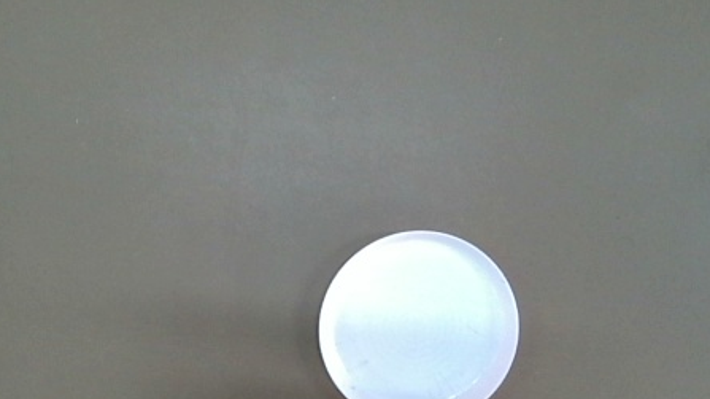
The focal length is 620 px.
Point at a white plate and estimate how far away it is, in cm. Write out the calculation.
Location: (418, 320)
Edges: (320, 329), (518, 329)
Size in the image = 518 − 320 = 198 px
Real size ≈ 18.4 cm
Depth = focal length × real size / size in the image = 620 × 18.4 / 198 = 57.6 cm
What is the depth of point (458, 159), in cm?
57.2
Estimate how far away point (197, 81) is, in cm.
57.1
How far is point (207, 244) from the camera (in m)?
0.587
